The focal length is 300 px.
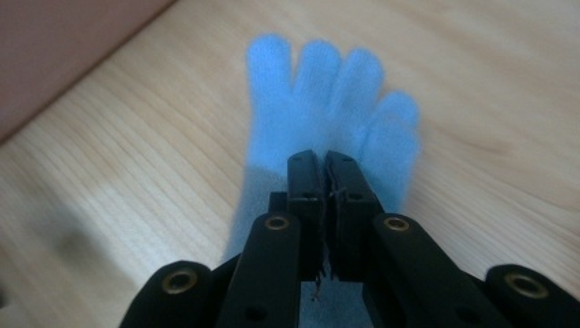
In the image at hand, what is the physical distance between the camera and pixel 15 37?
0.14m

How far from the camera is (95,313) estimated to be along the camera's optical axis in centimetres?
13.9

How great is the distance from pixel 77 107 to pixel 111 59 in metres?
0.04

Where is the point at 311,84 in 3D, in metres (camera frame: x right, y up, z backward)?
(0.012, 0.044, -0.165)

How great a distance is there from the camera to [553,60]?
0.548 feet

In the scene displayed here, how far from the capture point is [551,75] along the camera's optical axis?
16.4 centimetres

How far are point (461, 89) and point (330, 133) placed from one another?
0.08m

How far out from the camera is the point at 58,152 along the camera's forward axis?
16.8cm

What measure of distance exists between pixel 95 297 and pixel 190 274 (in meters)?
0.12

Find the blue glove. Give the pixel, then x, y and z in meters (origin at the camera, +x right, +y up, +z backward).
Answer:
[328,130], at (0.020, 0.017, -0.154)

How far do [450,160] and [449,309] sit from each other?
0.12 m

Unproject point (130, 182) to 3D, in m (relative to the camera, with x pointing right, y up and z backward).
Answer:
(-0.085, -0.010, -0.159)

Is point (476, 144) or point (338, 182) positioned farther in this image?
point (476, 144)

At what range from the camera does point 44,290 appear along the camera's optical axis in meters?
0.14

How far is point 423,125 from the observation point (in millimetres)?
159

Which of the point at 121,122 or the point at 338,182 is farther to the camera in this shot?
the point at 121,122

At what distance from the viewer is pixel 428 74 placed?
6.66 inches

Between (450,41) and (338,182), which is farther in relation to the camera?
(450,41)
